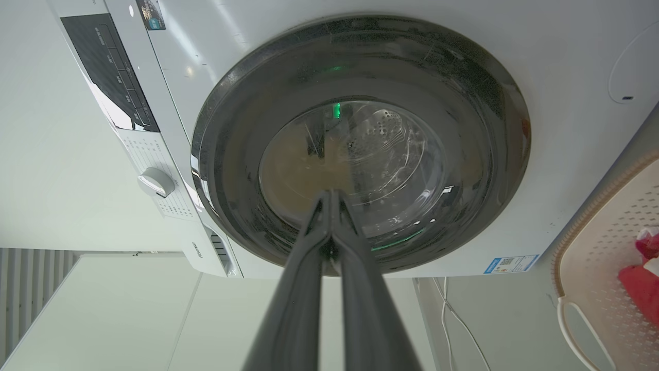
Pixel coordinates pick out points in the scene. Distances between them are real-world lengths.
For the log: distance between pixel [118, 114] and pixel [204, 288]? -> I'd say 1287 mm.
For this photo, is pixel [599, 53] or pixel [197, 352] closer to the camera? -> Pixel [599, 53].
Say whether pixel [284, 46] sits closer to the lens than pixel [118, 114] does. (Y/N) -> Y.
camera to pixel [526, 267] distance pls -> I'd estimate 610 mm.
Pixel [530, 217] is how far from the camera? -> Approximately 504 mm.
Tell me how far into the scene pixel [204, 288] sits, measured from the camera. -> That's 1411 mm.
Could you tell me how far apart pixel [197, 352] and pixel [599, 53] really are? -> About 1629 mm.
